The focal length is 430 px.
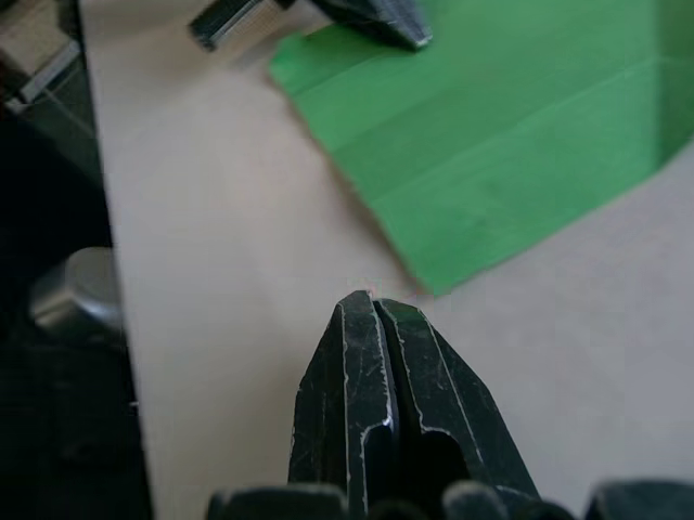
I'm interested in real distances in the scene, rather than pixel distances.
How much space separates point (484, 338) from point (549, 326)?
0.051 ft

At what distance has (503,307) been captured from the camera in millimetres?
105

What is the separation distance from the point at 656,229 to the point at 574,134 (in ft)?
0.115

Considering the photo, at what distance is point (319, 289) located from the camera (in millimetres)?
121

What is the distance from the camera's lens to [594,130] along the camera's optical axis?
12.1 centimetres

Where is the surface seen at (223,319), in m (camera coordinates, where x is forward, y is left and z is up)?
(0.124, 0.036, -0.018)

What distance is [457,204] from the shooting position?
0.397 feet

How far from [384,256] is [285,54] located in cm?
11.2

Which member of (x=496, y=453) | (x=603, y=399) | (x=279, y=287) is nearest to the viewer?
(x=496, y=453)

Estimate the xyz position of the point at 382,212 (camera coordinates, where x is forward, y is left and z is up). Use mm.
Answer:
(127, -10, 13)

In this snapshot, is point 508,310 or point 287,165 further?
point 287,165

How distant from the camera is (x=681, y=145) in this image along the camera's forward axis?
0.374 ft

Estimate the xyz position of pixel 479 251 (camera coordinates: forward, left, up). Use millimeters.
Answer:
(113, -35, 1)

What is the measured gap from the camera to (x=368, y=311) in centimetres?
7.8

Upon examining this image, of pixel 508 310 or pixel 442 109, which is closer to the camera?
pixel 508 310

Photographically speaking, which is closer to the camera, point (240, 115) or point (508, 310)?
point (508, 310)

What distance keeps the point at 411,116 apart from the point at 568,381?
9.4 cm

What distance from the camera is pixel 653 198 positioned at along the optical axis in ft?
0.358

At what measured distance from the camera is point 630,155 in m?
0.115

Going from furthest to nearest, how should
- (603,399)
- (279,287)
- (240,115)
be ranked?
(240,115) → (279,287) → (603,399)

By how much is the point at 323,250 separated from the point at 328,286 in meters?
0.012

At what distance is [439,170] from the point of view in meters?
0.128

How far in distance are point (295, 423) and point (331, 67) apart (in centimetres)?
14.6
